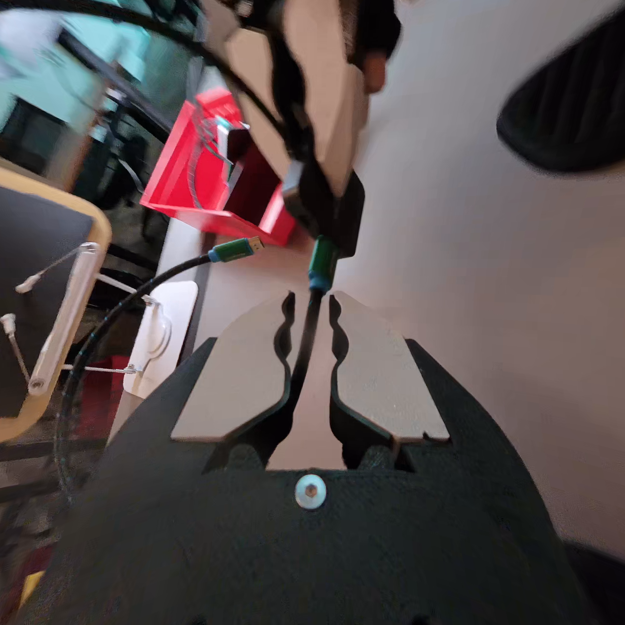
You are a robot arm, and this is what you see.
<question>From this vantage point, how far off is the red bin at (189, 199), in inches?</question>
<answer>20.6 in.</answer>
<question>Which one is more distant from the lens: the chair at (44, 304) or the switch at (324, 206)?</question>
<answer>The chair.</answer>
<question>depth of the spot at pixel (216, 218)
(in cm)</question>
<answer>36.4 cm.</answer>
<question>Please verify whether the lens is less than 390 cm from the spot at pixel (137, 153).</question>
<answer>Yes.</answer>
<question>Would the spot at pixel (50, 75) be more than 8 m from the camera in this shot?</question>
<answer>No.</answer>
